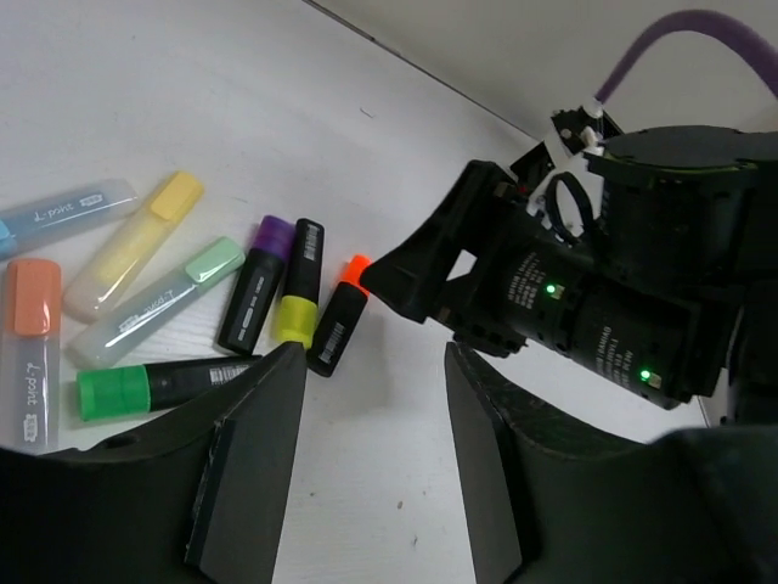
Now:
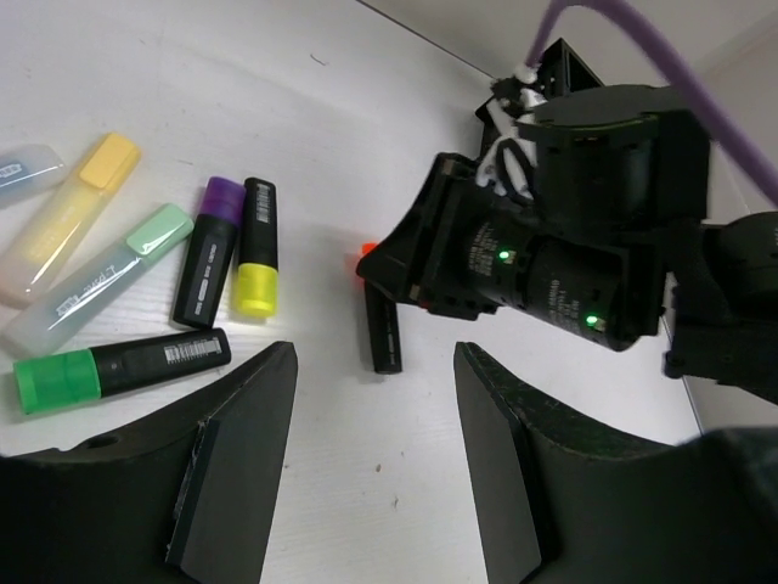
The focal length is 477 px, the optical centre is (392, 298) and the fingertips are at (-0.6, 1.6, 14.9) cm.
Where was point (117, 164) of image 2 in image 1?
[182, 199]
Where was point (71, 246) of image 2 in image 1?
[136, 270]
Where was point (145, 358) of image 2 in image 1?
[192, 377]
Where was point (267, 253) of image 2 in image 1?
[309, 287]
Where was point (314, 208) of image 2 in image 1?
[355, 249]
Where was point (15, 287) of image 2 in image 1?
[85, 304]
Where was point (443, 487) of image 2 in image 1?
[462, 530]
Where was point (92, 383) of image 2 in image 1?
[144, 397]
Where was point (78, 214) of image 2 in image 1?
[145, 242]
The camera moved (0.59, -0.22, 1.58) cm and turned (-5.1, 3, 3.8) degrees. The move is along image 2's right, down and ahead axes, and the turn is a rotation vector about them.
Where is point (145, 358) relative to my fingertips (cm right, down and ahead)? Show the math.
Match in image 1: (192, 377)
Lens distortion: small
Corrected for the turn = (192, 377) rotated by (5.1, -3, -3.8) degrees = (169, 349)
Parallax in x = 169 − 145 = 24 px
Pixels from centre = 169 − 392 = -223 px
Depth = (focal length × move right − pixels from centre × move ahead) ÷ parallax = (477 × 0.59 − (-223) × 1.58) ÷ 24 = (281.43 − (-352.34)) ÷ 24 = 633.77 ÷ 24 = 26.4 cm
Right of the camera = (x − centre x) × depth ÷ focal length = (145 − 392) × 26.4 ÷ 477 = -13.7 cm
Down from the camera = (y − centre y) × depth ÷ focal length = (358 − 298) × 26.4 ÷ 477 = 3.3 cm
Offset = (right, down, depth) − fingertips = (-13.7, 3.3, 26.4) − (-0.6, 1.6, 14.9) = (-13.1, 1.7, 11.5) cm
If I closed now, would that point be between the fingertips? no
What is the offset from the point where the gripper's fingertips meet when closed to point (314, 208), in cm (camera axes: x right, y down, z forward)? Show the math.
Match in image 1: (355, 249)
Lens distortion: small
Corrected for the turn = (355, 249) rotated by (5.1, -3, -3.8) degrees = (324, 209)
Parallax in x = 324 − 314 = 10 px
Pixels from centre = 324 − 392 = -68 px
Depth = (focal length × move right − pixels from centre × move ahead) ÷ parallax = (477 × 0.59 − (-68) × 1.58) ÷ 10 = (281.43 − (-107.44)) ÷ 10 = 388.87 ÷ 10 = 38.9 cm
Right of the camera = (x − centre x) × depth ÷ focal length = (314 − 392) × 38.9 ÷ 477 = -6.4 cm
Down from the camera = (y − centre y) × depth ÷ focal length = (208 − 298) × 38.9 ÷ 477 = -7.3 cm
Offset = (right, down, depth) − fingertips = (-6.4, -7.3, 38.9) − (-0.6, 1.6, 14.9) = (-5.8, -8.9, 24.0) cm
If I closed now, would that point be between the fingertips? no
